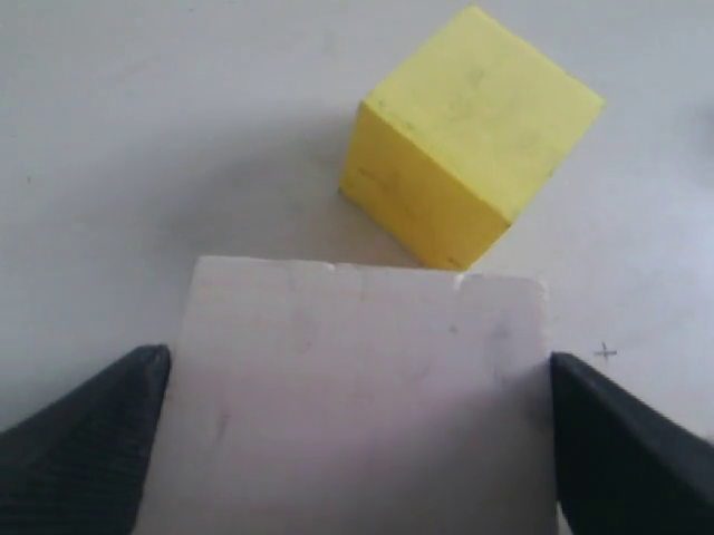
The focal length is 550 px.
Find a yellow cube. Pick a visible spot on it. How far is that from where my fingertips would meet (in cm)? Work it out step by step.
Where the fingertips would meet: at (362, 388), depth ≈ 12.0 cm
Yellow cube: at (466, 128), depth ≈ 16.8 cm
Ahead = object depth - fingertip depth = 16.8 - 12.0 = 4.8 cm
Right of the fingertips ≈ 3.3 cm
Down from the fingertips ≈ -6.7 cm
Distance = sqrt(ahead^2 + right^2 + down^2) = sqrt(4.8^2 + 3.3^2 + (-6.7)^2) = 8.9 cm
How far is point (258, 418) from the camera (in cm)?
9.3
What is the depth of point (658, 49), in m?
0.28
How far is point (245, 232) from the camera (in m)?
0.21
